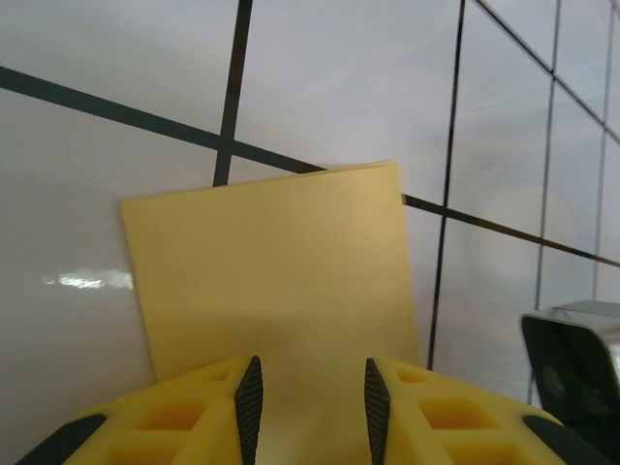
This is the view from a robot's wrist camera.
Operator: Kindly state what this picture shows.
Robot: The picture shows a yellow gripper with black ribbed tips positioned over a flat, yellowish, square item on a white surface with dark grid lines.
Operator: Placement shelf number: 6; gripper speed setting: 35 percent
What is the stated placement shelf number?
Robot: The stated placement shelf number is 6.
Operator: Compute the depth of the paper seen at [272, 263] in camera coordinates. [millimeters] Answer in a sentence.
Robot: In camera coordinates, the paper seen at [272, 263] has a depth of 108 mm.
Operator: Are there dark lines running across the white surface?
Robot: Yes, dark lines cross the white surface.
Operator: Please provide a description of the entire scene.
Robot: A flat, yellowish, roughly square item that resembles folded paper lies on a glossy white surface marked with a grid of dark lines. Two yellow gripper fingers with black ribbed tips extend from the bottom edge of the image. A dark and grey object is partly visible at the right edge.
